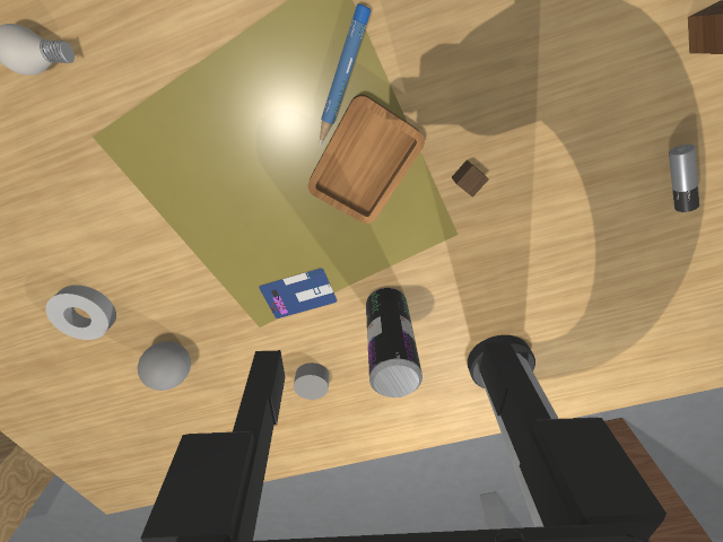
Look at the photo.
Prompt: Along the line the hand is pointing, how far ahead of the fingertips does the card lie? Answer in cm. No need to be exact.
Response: 30

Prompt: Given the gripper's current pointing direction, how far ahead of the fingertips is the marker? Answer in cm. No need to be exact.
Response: 29

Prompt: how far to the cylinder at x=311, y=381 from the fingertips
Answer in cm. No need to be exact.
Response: 42

